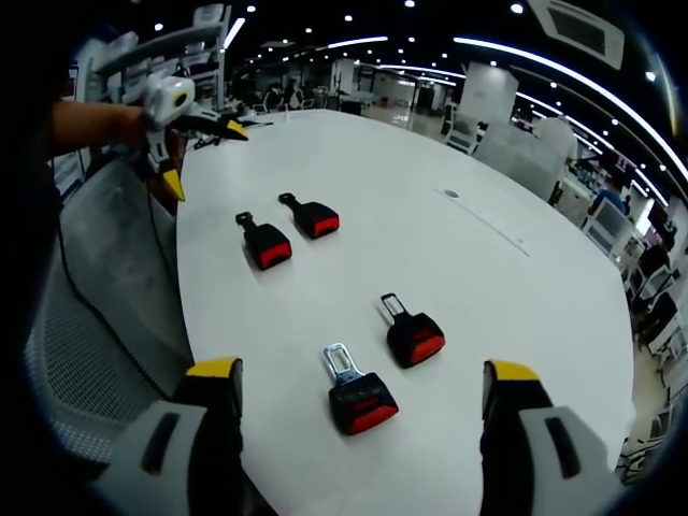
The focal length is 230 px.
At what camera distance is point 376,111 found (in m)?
4.76

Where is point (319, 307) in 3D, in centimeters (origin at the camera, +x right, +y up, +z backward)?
(-3.6, -5.3, -25.8)

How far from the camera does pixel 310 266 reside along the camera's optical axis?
0.30 metres

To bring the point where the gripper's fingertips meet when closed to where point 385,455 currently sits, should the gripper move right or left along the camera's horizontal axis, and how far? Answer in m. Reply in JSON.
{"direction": "right", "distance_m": 0.027}

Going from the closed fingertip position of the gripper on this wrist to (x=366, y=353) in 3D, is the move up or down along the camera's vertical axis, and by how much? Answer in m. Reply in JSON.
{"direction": "down", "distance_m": 0.033}

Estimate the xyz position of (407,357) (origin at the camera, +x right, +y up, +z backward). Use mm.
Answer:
(56, -93, -204)

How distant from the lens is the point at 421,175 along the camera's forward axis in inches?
23.84

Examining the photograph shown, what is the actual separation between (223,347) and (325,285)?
0.15 m

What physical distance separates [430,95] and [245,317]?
20.191 ft

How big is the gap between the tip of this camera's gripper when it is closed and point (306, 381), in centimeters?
9.8

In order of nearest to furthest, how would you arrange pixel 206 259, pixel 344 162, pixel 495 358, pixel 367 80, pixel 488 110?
pixel 495 358 → pixel 206 259 → pixel 344 162 → pixel 488 110 → pixel 367 80

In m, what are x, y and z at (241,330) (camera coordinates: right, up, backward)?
(-0.121, -0.076, -0.223)

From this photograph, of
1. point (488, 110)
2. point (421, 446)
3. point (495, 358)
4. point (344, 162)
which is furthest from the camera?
point (488, 110)

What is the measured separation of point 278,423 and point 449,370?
0.600 feet

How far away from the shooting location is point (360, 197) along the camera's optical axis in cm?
46.1

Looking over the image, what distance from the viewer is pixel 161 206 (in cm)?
33.1

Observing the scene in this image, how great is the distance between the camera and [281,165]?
0.57m

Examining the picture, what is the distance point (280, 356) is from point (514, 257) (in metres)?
0.46

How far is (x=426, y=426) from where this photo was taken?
167 millimetres

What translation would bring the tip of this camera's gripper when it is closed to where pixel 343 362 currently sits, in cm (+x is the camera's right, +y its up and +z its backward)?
(-1.1, -4.0, -8.8)

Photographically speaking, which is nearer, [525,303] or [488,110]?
[525,303]

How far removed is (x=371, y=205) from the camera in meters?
0.44

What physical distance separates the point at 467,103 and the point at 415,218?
565.5 cm

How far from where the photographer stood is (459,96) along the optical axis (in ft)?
12.84

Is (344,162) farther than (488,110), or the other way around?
(488,110)

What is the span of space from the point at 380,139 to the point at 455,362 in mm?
924
